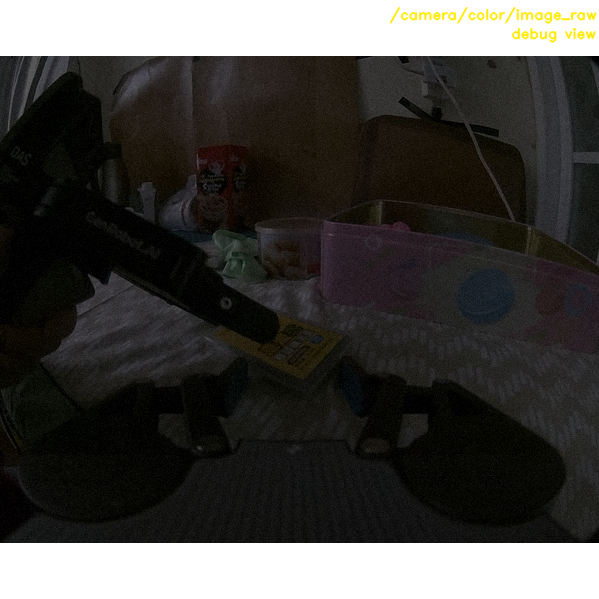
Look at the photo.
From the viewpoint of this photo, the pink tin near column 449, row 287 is 184 millimetres away.
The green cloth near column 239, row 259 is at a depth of 291 millimetres.
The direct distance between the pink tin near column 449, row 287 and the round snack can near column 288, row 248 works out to 155 millimetres.
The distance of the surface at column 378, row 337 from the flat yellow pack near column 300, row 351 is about 60 millimetres.
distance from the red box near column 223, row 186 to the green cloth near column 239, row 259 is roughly 283 millimetres
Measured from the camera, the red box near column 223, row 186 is 499 millimetres away.
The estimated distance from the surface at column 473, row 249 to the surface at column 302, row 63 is 543 millimetres.
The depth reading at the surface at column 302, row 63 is 432 millimetres.
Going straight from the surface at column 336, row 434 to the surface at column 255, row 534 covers 89 millimetres.
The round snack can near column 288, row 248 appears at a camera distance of 270 millimetres.
